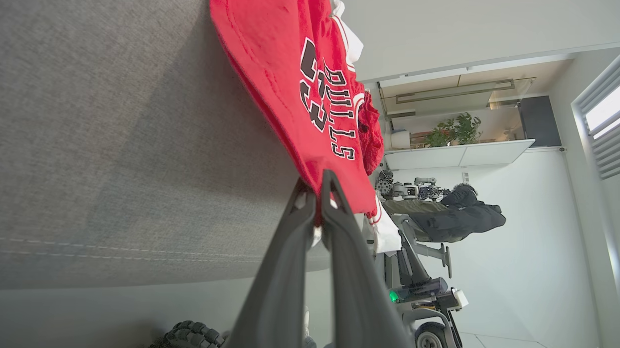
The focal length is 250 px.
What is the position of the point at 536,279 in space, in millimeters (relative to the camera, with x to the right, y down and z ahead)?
(2586, 1211, 2702)

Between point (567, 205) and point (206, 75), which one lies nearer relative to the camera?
point (206, 75)

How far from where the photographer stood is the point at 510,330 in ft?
8.71

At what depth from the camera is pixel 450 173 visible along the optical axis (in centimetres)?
335.5

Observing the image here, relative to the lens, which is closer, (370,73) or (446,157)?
(370,73)

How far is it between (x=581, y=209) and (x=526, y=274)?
1.02 meters

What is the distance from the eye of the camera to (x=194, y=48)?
147mm

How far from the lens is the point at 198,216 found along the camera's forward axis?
0.18 meters

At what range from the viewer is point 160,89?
5.26 inches

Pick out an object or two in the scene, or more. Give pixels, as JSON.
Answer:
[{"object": "red hem", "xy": [269, 77]}]

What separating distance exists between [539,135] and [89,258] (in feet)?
14.67

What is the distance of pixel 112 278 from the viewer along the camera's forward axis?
0.14 m

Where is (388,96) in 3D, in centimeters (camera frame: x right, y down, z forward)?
(123.4, -121.4, 377.9)

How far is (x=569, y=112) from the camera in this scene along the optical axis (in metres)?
2.84

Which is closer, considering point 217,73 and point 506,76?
point 217,73

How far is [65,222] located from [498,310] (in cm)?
380.5

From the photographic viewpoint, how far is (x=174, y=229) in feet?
0.55

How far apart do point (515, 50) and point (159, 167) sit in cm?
110.2
